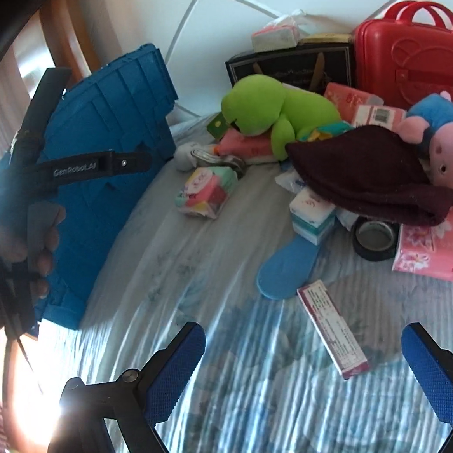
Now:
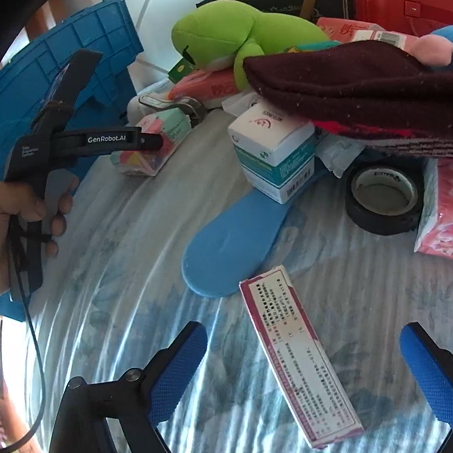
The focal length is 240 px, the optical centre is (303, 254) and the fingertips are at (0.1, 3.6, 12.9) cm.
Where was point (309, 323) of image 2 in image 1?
[337, 309]
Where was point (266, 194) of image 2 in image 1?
[307, 239]
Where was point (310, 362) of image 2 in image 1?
[339, 327]
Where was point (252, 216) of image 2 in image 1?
[299, 252]
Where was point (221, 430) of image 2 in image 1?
[285, 378]
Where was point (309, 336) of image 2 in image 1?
[338, 315]
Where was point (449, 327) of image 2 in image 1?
[414, 312]
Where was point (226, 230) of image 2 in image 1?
[284, 260]
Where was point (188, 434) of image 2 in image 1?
[262, 385]
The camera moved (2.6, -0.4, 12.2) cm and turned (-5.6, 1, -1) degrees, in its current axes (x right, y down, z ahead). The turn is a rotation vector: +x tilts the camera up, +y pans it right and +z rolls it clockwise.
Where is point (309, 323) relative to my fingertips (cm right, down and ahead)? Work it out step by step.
Same point in image 1: (337, 309)
Lens distortion: small
With the camera's turn undone = (337, 309) rotated by (5.6, -1, 1) degrees = (331, 285)
Parallax in y = 285 - 323 = -38 px
Pixels from centre = 285 - 254 = 31 px
Depth = (focal length · move down - pixels from centre · move ahead) / parallax = (240 · (-0.4) - 31 · 12.2) / (-38) = (-96 - 378.2) / (-38) = -474.2 / (-38) = 12.5 cm
Right of the camera = (x - centre x) · depth / focal length = (309 - 303) · 12.5 / 240 = 0.3 cm
Down from the camera = (y - centre y) · depth / focal length = (323 - 254) · 12.5 / 240 = 3.6 cm
Offset = (right, down, depth) - fingertips = (0.3, 3.6, 12.5) - (0.1, 3.6, 12.9) = (0.2, 0.0, -0.4) cm
Would the fingertips close on that exact spot? yes
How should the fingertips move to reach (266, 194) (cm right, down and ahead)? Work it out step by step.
Same point in image 1: (307, 239)
Lens distortion: small
With the camera's turn undone = (307, 239) rotated by (5.6, -1, 1) degrees = (303, 215)
Parallax in x = 303 - 266 = 37 px
Pixels from centre = 303 - 303 = 0 px
Depth = (focal length · move right - pixels from centre · move ahead) / parallax = (240 · 2.6 - 0 · 12.2) / 37 = (624 - 0) / 37 = 624 / 37 = 16.9 cm
Right of the camera ≈ -2.7 cm
Down from the camera ≈ -4.4 cm
Offset = (right, down, depth) - fingertips = (-2.7, -4.4, 16.9) - (0.1, 3.6, 12.9) = (-2.8, -8.0, 4.0) cm
Would the fingertips close on that exact spot? no
